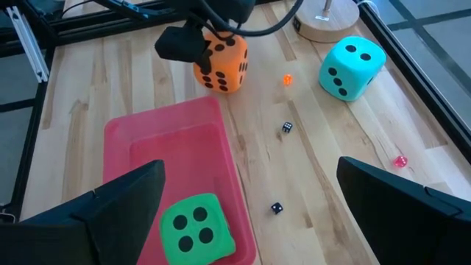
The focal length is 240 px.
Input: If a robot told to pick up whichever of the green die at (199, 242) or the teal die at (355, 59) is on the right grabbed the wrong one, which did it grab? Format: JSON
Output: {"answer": "the green die"}
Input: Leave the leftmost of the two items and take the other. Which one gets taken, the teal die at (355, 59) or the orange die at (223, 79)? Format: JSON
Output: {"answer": "the teal die"}
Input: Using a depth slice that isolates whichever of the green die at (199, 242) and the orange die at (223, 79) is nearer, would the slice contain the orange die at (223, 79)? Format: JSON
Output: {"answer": "no"}
